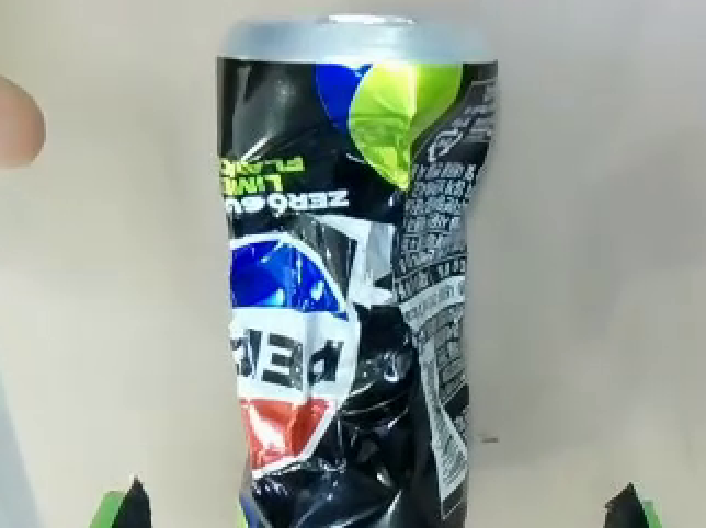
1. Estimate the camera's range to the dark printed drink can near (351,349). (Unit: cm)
14.1
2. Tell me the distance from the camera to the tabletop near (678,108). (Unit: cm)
15.5
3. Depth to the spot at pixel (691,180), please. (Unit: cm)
15.8
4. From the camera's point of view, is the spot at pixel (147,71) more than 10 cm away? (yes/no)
Yes
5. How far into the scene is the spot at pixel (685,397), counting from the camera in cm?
17.1
